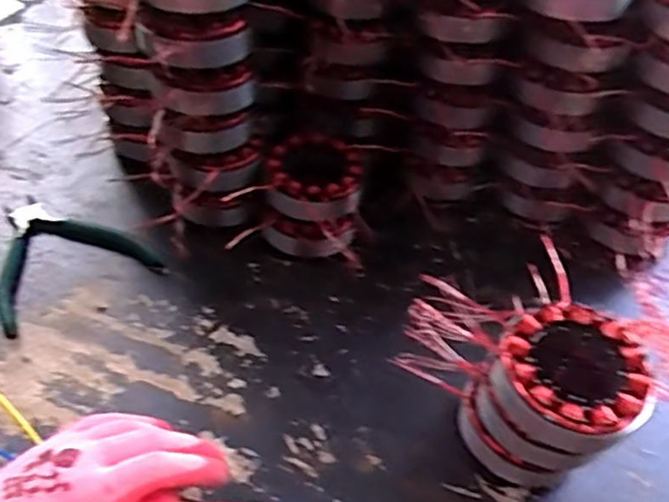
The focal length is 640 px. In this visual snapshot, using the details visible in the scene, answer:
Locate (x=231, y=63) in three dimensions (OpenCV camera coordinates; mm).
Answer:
(-80, -146, 498)

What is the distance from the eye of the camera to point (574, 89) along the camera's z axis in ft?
1.703

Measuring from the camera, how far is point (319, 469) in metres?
0.433

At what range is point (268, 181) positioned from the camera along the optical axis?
533 millimetres

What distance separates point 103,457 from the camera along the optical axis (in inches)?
13.45

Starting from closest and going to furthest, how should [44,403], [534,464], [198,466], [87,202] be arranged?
[198,466]
[534,464]
[44,403]
[87,202]

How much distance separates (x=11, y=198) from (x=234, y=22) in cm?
28.6

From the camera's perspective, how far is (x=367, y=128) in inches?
24.52

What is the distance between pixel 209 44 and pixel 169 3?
0.128 ft

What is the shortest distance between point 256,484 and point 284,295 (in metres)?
0.165

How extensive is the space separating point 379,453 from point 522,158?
29.2 cm

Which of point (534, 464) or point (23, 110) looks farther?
point (23, 110)

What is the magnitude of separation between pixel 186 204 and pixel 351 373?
20.1 cm

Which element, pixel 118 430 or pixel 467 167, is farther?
pixel 467 167

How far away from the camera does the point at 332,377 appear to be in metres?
0.487

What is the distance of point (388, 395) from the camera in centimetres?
47.7

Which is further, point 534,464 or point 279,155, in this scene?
point 279,155

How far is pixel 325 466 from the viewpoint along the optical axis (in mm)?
436

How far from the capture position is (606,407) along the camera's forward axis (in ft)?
1.166

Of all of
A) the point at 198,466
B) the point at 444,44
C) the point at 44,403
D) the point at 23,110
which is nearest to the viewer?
the point at 198,466

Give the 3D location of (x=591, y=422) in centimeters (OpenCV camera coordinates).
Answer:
(14.1, 9.4, 35.0)

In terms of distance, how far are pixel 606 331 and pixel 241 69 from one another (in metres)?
0.320

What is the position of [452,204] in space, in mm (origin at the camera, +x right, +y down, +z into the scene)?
(116, -46, 629)
